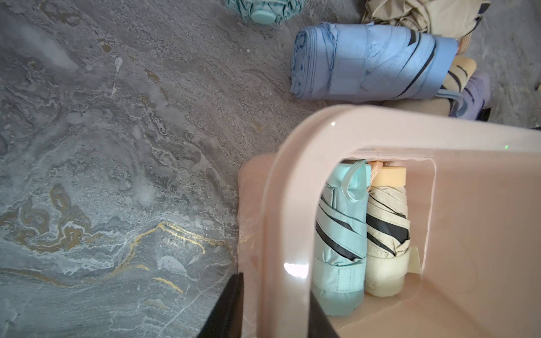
Question: Camera-wise, the surface at x=133, y=17 or the surface at x=176, y=316, which is closer?
Answer: The surface at x=133, y=17

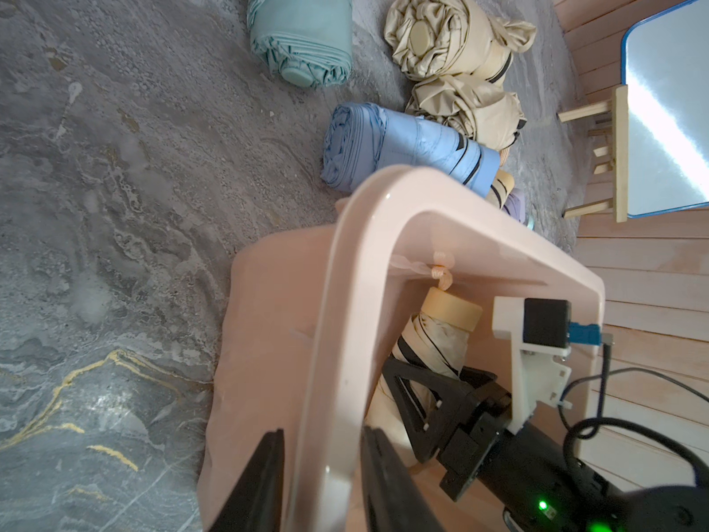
Question: Camera-wise, the surface at x=128, y=209 or the surface at x=575, y=268, which is closer?
Answer: The surface at x=128, y=209

